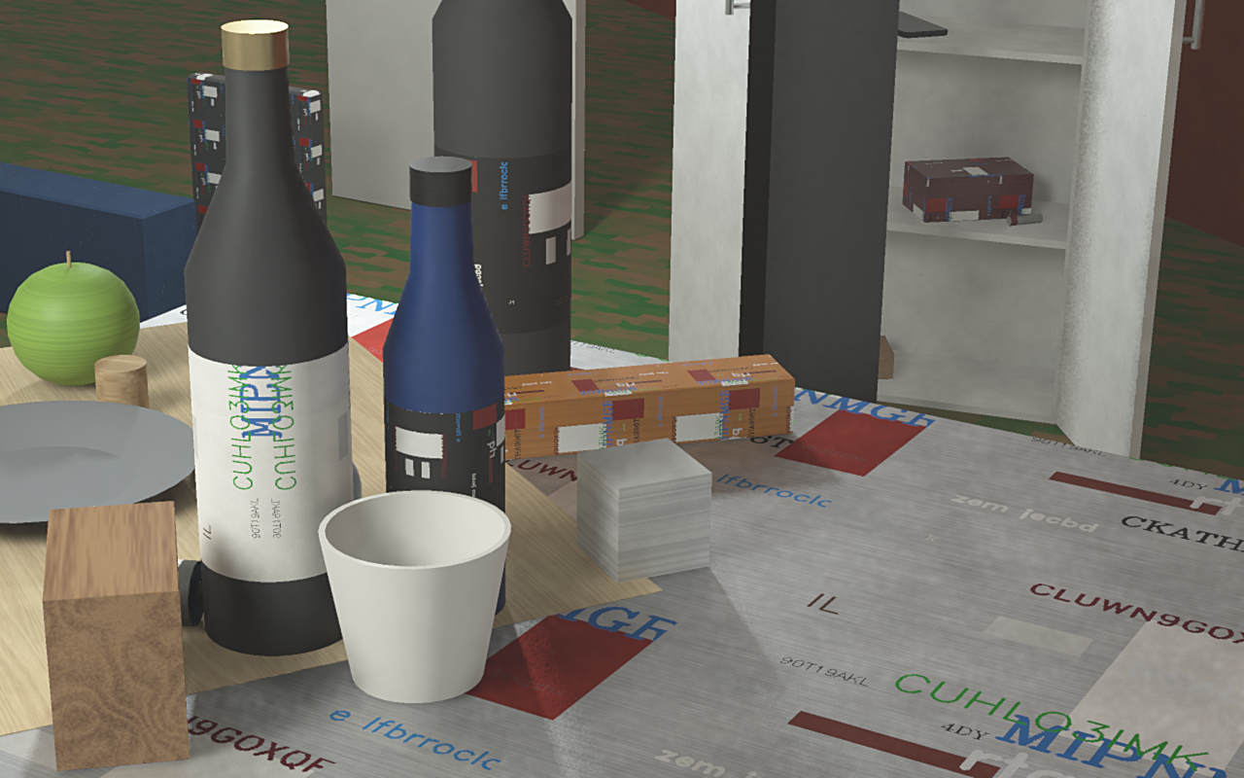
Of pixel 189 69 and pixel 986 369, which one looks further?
pixel 189 69

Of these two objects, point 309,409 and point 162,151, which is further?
point 162,151

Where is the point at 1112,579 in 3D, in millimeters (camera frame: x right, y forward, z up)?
(260, 1180, -101)

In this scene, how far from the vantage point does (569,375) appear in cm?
135.5

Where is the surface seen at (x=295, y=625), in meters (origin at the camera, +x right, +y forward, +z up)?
(-0.158, 1.081, -0.115)

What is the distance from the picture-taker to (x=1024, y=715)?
1039mm

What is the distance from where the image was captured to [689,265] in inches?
123.10

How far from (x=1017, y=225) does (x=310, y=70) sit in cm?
247.8

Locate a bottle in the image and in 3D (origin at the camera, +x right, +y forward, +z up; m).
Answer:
(444, 353), at (-0.085, 1.067, 0.017)

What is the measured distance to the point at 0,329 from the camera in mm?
3407

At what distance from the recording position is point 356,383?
144.2 centimetres

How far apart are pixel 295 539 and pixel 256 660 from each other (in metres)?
0.065

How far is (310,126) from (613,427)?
2283 mm

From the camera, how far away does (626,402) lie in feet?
4.364

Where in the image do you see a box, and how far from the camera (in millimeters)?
[646,406], 1335 millimeters

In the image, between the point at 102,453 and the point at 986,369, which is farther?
the point at 986,369

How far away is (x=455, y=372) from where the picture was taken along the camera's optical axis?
1.069 m

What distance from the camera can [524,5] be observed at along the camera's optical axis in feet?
4.443

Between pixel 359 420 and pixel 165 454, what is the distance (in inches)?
5.34
